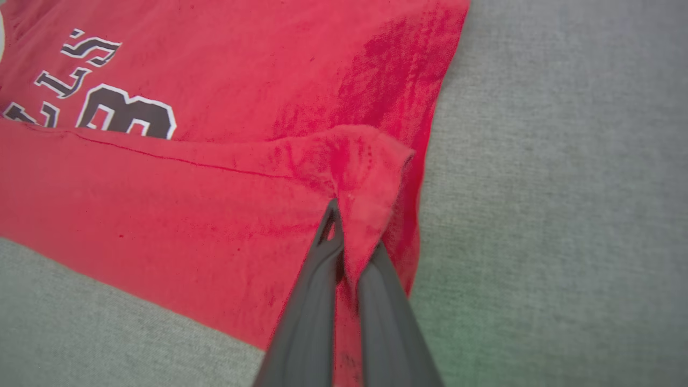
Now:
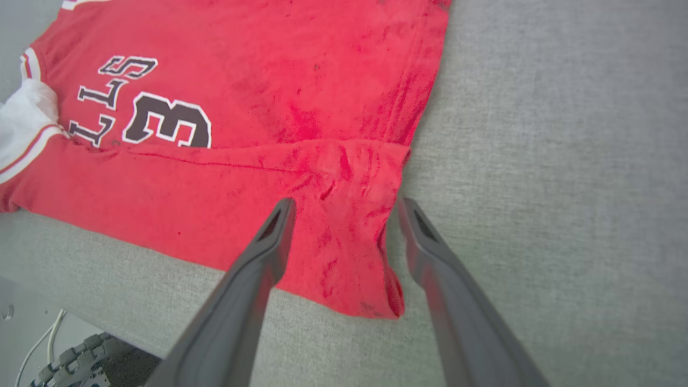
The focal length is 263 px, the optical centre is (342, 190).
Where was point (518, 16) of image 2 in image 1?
[524, 124]
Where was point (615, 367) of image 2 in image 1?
out of view
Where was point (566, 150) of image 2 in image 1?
[580, 333]
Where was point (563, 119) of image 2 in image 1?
[578, 287]
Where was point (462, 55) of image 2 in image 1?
[449, 177]
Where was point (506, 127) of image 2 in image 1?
[503, 293]
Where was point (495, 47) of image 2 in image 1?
[494, 169]
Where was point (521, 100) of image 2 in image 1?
[525, 255]
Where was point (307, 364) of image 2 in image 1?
out of view
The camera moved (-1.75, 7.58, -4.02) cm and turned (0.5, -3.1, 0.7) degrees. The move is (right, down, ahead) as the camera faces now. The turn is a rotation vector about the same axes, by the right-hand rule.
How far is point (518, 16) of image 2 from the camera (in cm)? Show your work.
Match in image 1: (524, 124)
Lens distortion: small
Corrected for the turn = (524, 124) rotated by (-0.5, 3.1, -0.7) degrees = (545, 121)
Disparity in y = 121 − 16 = 105 px
Pixels from centre = 121 − 190 = -69 px
Depth = (focal length × move down − pixels from centre × move ahead) ÷ disparity = (263 × 7.58 − (-69) × (-4.02)) ÷ 105 = (1993.54 − 277.38) ÷ 105 = 1716.16 ÷ 105 = 16.3 cm
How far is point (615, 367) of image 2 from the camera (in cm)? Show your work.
Match in image 1: out of view, so can't triangulate
Depth ≈ 10.8 cm
